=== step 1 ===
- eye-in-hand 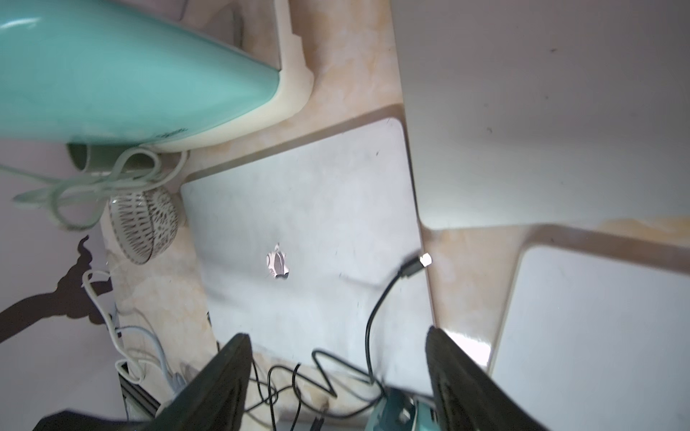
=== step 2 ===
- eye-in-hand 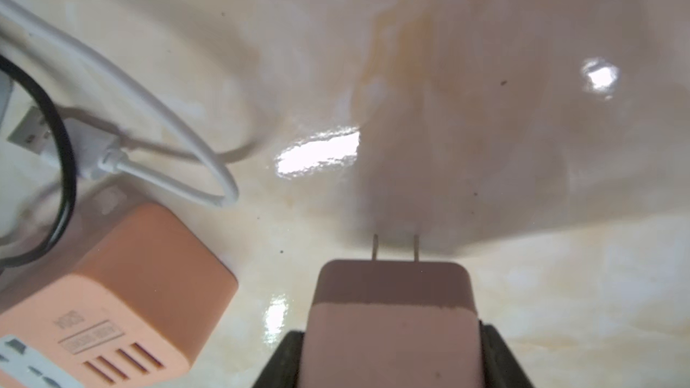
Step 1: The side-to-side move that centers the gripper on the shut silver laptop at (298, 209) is 1.6 inches left.
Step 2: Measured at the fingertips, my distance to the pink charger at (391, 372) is 0.7 inches.
